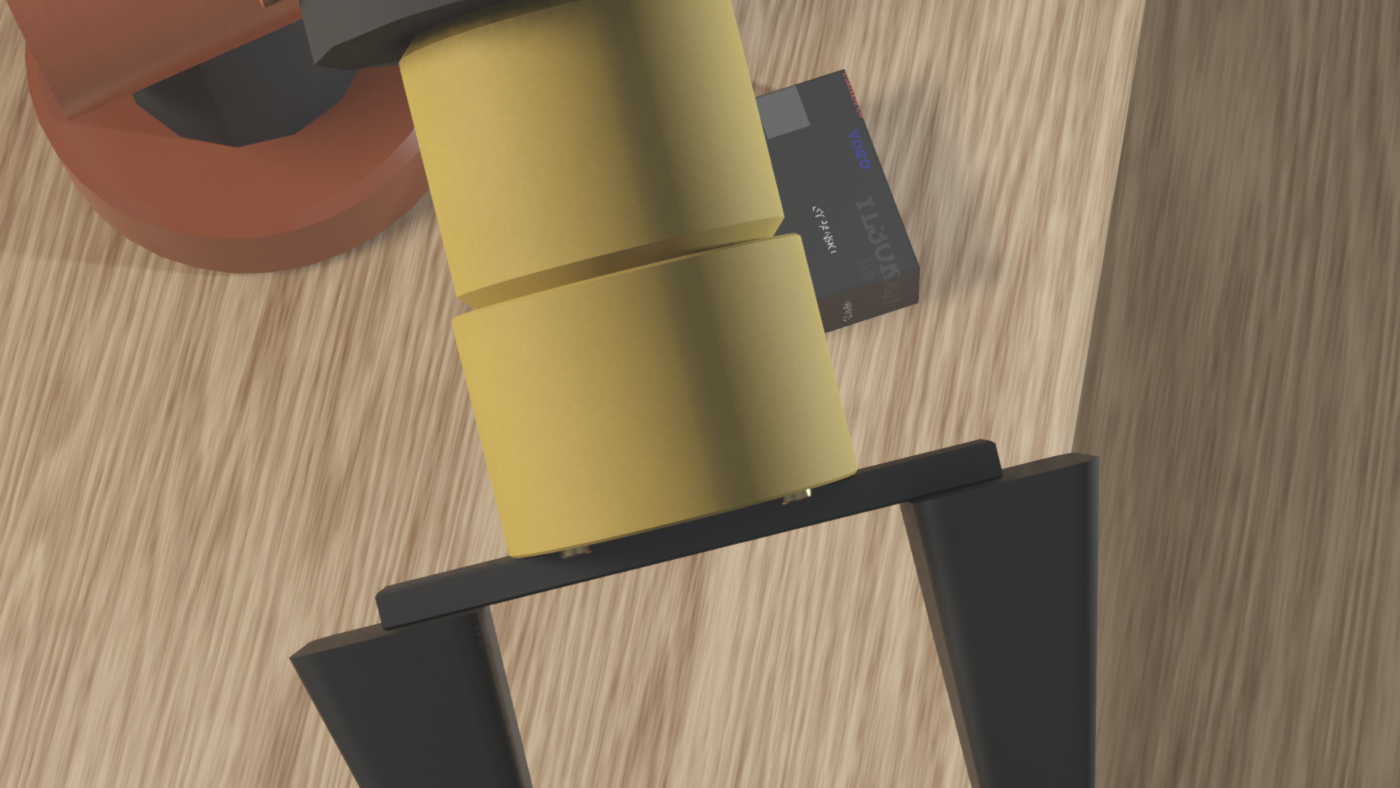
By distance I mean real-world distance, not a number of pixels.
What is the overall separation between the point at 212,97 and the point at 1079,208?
0.842 ft

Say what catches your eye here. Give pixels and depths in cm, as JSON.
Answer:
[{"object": "box", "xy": [838, 201], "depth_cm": 93.8}]

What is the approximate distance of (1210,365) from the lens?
1794 mm

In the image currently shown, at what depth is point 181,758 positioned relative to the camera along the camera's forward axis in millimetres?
922

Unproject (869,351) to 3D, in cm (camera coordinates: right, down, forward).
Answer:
(5.0, -1.2, 95.4)

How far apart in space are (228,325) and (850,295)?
7.34 inches

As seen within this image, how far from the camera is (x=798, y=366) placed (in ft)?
1.600

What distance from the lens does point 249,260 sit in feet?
3.141

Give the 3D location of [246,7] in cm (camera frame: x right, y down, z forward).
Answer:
(-11.8, -10.1, 84.7)

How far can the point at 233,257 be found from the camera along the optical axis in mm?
955

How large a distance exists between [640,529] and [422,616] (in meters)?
0.041

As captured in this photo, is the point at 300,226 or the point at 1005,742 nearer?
the point at 1005,742

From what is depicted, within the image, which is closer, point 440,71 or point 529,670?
point 440,71

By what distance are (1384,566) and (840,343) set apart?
867 mm

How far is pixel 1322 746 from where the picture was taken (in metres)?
1.719

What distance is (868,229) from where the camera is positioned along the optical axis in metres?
0.935

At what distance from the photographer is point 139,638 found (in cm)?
93.5
